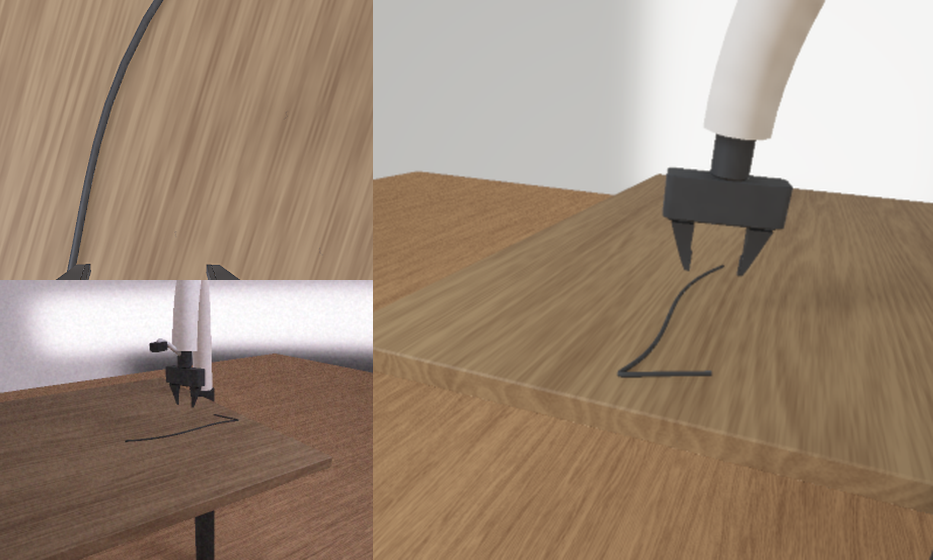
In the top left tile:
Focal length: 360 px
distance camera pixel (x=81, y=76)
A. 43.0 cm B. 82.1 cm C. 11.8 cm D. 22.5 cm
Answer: D
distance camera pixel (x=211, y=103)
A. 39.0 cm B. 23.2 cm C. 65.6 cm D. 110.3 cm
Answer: B
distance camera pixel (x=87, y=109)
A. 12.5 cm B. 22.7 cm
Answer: B
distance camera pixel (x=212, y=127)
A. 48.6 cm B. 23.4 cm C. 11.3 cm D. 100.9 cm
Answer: B
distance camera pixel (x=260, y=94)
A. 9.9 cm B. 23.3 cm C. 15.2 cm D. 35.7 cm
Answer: B
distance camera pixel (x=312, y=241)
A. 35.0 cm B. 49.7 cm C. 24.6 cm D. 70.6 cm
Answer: C
